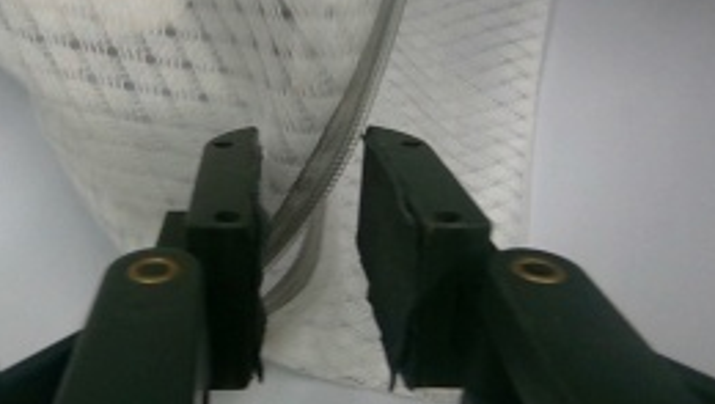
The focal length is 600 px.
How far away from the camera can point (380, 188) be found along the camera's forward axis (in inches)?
3.90

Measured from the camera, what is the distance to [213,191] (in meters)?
0.090

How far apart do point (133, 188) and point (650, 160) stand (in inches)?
5.97

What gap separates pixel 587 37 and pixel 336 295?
0.395ft

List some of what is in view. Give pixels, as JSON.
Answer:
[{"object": "zipper strip", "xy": [314, 199]}]

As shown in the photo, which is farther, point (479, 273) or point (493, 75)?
point (493, 75)

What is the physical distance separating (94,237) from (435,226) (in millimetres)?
112

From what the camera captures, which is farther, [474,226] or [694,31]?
[694,31]

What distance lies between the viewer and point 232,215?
8.4 cm

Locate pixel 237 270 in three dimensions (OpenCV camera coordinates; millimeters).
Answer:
(-17, 9, 81)

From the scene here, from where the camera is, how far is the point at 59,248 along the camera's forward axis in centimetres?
15.3

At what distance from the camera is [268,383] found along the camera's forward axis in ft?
0.492

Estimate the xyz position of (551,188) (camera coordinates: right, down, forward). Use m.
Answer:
(0.055, -0.004, 0.183)

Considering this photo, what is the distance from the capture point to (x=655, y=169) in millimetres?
192

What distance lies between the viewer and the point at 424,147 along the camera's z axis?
0.107 metres

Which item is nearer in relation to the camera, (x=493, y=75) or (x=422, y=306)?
(x=422, y=306)

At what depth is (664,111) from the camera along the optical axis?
20.0cm

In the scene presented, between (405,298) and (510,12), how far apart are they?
0.471ft
